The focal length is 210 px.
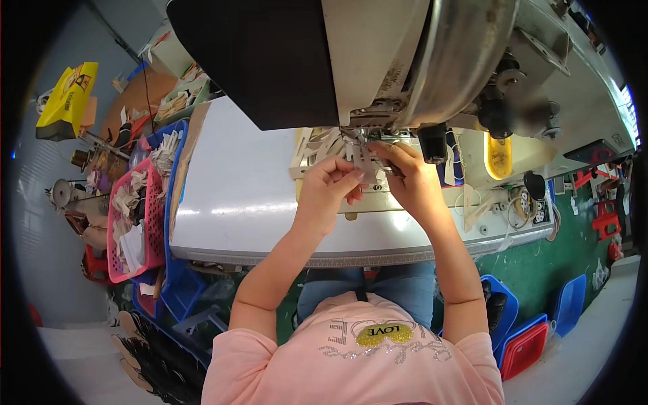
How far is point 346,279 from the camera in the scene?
1.797ft

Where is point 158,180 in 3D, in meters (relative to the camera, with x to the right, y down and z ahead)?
(-0.617, -0.084, 0.561)

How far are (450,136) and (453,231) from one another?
0.903ft

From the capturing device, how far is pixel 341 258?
1.400ft

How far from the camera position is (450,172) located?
1.317 ft

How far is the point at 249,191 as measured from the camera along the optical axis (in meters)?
0.864

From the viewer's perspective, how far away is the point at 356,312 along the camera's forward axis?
368mm

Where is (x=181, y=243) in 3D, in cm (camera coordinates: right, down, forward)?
(-41.4, 11.4, 46.7)

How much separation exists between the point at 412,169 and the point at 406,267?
0.392 meters

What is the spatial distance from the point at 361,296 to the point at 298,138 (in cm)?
39.5

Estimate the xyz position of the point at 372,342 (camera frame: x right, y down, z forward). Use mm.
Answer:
(60, 189, 232)

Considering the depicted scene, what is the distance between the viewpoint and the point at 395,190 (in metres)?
0.250

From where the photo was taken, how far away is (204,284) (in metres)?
1.101

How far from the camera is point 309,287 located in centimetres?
55.5

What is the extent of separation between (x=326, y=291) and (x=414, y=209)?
0.358 metres

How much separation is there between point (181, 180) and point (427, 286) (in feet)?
2.539

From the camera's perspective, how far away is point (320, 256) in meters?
0.429

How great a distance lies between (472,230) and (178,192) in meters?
0.793
